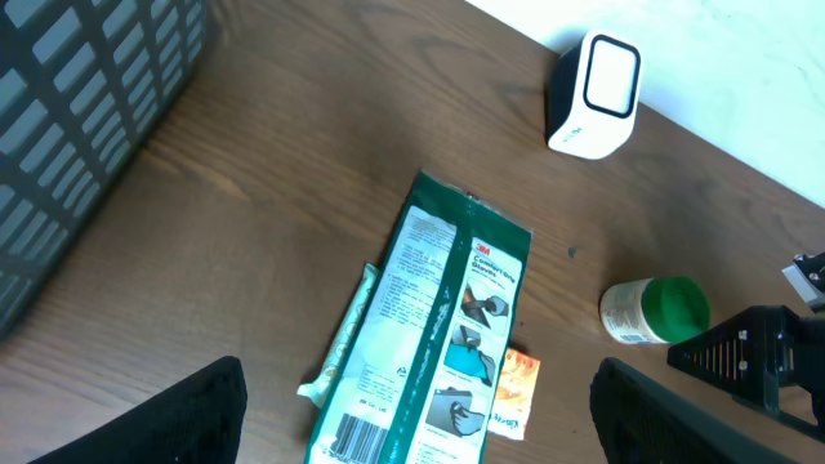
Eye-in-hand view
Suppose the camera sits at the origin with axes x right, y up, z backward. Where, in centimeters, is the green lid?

(25.2, -6.9, -40.3)

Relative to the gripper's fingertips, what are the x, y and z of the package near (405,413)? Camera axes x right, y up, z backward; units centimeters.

(-0.7, -10.7, -23.0)

